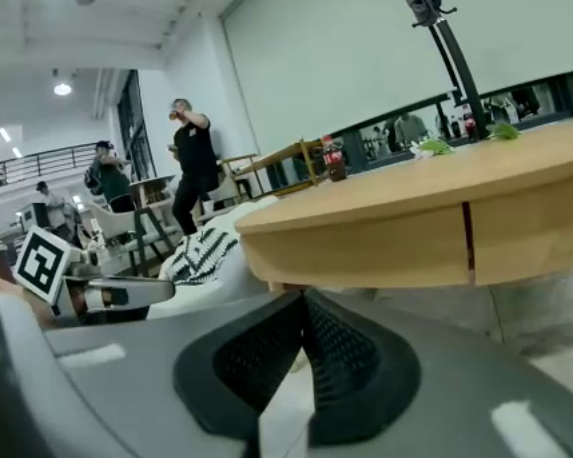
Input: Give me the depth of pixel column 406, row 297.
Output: 0.63 m.
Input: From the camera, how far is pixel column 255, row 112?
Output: 1.78 m.
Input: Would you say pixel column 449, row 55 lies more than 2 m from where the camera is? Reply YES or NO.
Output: NO.
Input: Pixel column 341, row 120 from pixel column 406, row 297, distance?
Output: 1.27 m.
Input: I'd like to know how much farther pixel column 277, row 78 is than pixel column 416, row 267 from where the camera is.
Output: 1.25 m.
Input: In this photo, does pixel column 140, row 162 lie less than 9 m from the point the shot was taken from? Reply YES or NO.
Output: YES.
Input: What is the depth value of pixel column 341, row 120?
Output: 1.34 m.
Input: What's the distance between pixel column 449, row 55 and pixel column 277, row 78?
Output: 1.38 m.
